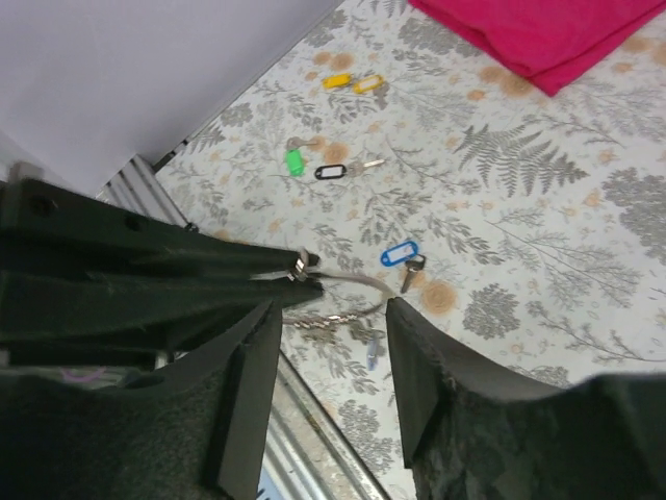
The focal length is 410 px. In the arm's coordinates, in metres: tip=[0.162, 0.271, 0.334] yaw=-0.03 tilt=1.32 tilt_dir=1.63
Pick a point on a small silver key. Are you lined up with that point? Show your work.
Small silver key: at (355, 169)
Spot straight below the gripper: (441, 395)
Offset right in the image ~ -0.087 m
Offset up in the image ~ 0.305 m
Image right, in the arm's axes = (cos(yaw), sin(yaw)) = (cos(-0.03), sin(-0.03)) = (1.000, -0.030)
Image up, in the arm's axes = (-sin(yaw), cos(yaw)) = (0.030, 1.000)
Move = offset right * image right + offset up * image up = -0.087 * (1.000, -0.030) + 0.305 * (0.030, 1.000) = (-0.078, 0.308) m
Target = tip + move = (0.162, 0.271) + (-0.078, 0.308) = (0.084, 0.579) m
Length of the move = sqrt((-0.078)**2 + 0.308**2) = 0.318 m
Lined up (within 0.02 m)? 0.318 >= 0.02, so no
